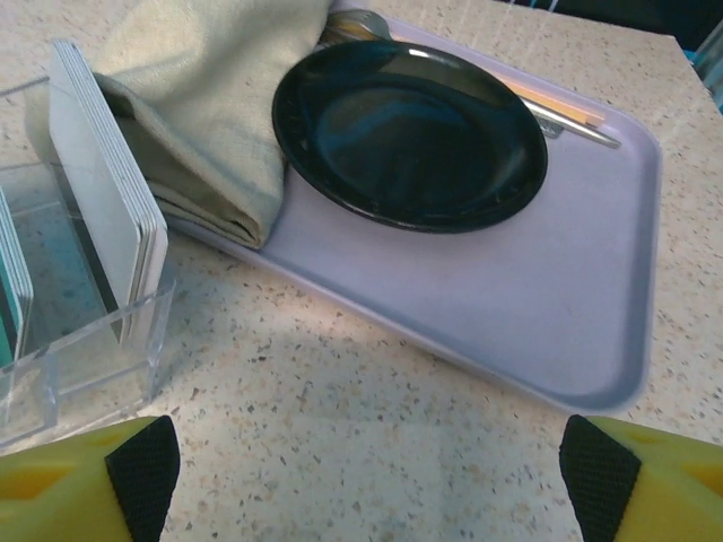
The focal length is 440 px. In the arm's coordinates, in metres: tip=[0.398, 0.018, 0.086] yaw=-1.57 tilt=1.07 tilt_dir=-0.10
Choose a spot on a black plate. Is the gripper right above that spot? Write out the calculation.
Black plate: pixel (400, 130)
Spot straight below the gripper: (332, 496)
Gap right in the picture ≈ 0.030 m
Gap up in the picture ≈ 0.185 m
Picture right, in the arm's axes = (cos(yaw), sin(yaw)) = (cos(-1.57), sin(-1.57)) = (0.001, -1.000)
Picture up, in the arm's axes = (-sin(yaw), cos(yaw)) = (1.000, 0.001)
Move = gap right · picture right + gap up · picture up = 0.030 · (0.001, -1.000) + 0.185 · (1.000, 0.001) = (0.185, -0.030) m
Goal = tip + move = (0.398, 0.018) + (0.185, -0.030) = (0.583, -0.012) m
Distance to move = √(0.185² + (-0.030)²) = 0.187 m
Lined up (within 0.02 m)? 0.187 ≥ 0.02, so no
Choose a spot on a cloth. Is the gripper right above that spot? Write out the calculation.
Cloth: pixel (189, 72)
Spot straight below the gripper: (332, 496)
Gap right in the picture ≈ -0.080 m
Gap up in the picture ≈ 0.176 m
Picture right, in the arm's axes = (cos(yaw), sin(yaw)) = (cos(-1.57), sin(-1.57)) = (0.001, -1.000)
Picture up, in the arm's axes = (-sin(yaw), cos(yaw)) = (1.000, 0.001)
Move = gap right · picture right + gap up · picture up = -0.080 · (0.001, -1.000) + 0.176 · (1.000, 0.001) = (0.176, 0.080) m
Goal = tip + move = (0.398, 0.018) + (0.176, 0.080) = (0.574, 0.098) m
Distance to move = √(0.176² + 0.080²) = 0.193 m
Lined up (within 0.02 m)? 0.193 ≥ 0.02, so no
